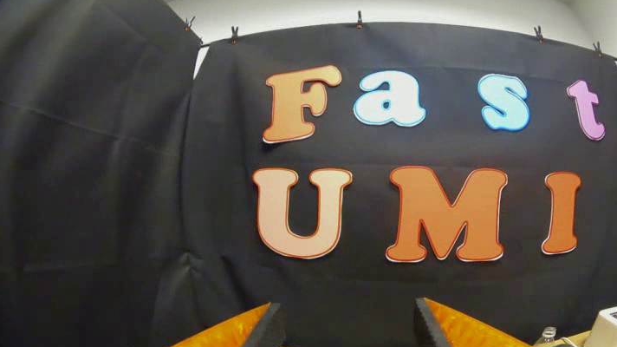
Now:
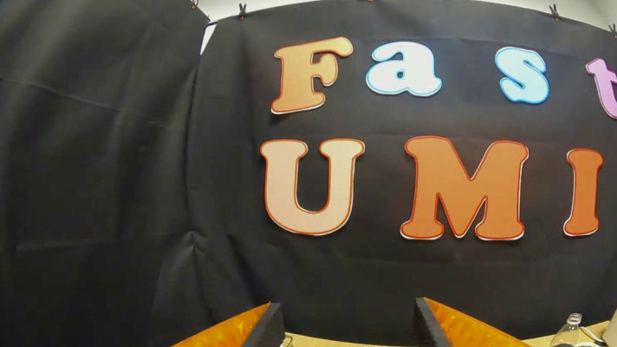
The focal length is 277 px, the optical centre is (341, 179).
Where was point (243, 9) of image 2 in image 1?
[236, 32]
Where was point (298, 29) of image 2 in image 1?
[289, 55]
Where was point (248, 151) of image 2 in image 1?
[241, 177]
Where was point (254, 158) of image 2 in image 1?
[247, 185]
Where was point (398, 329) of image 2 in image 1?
[385, 344]
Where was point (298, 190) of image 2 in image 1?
[289, 216]
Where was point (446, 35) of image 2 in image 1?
[431, 63]
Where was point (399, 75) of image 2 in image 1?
[385, 105]
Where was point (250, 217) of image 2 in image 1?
[244, 240]
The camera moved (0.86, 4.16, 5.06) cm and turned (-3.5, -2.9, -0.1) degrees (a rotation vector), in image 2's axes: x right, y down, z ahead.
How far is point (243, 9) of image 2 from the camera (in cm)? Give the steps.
Same point in image 1: (236, 32)
Lens distortion: too large to triangulate
Depth ≈ 100.2 cm
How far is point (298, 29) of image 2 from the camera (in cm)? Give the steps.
Same point in image 1: (289, 55)
Lens distortion: too large to triangulate
Depth ≈ 93.9 cm
